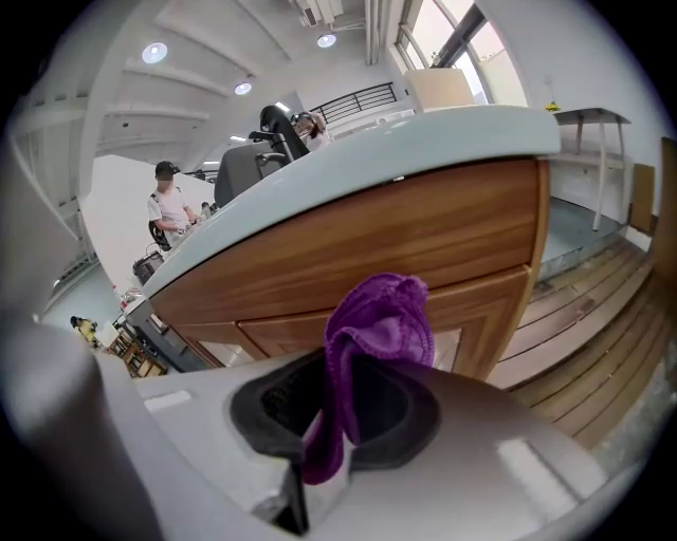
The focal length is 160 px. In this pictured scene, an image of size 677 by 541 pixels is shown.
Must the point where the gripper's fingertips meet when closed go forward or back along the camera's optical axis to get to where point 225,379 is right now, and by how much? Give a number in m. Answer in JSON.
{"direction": "back", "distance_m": 0.056}

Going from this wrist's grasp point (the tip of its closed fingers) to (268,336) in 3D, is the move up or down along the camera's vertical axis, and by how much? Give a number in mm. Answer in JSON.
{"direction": "down", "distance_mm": 26}

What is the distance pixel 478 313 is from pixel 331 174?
0.151m

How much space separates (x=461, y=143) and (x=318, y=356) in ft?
0.486

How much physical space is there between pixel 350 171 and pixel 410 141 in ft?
0.117

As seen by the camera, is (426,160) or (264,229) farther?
(264,229)

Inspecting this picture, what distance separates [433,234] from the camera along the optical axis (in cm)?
8.8

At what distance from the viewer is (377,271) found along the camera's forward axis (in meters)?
0.107

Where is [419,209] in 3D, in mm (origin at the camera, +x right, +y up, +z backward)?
(47, 33, -83)

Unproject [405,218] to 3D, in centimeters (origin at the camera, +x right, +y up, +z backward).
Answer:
(3.9, 2.9, -8.7)

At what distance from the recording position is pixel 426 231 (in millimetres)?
88

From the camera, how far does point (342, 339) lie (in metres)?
0.096

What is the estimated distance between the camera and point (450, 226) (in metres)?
0.084

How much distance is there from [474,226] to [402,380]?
97mm

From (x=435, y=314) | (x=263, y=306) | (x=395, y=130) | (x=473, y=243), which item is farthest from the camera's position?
(x=263, y=306)

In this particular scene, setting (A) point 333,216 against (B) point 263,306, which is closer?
(A) point 333,216

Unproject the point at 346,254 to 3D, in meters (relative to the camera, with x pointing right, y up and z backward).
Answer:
(0.005, 0.009, -0.105)

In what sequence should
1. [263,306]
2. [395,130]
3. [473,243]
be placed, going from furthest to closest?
[263,306] > [473,243] > [395,130]

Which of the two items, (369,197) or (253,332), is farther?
(253,332)

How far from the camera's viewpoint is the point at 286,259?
0.116 meters

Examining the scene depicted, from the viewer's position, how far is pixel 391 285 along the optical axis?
3.95 inches

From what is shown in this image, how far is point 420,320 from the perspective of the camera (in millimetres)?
95

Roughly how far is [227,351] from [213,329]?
0.259ft

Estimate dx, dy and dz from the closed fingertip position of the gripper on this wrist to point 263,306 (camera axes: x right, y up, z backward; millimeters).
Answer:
(-67, 14, -42)

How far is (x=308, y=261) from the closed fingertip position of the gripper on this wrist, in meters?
0.060

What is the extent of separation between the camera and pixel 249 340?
0.592 feet
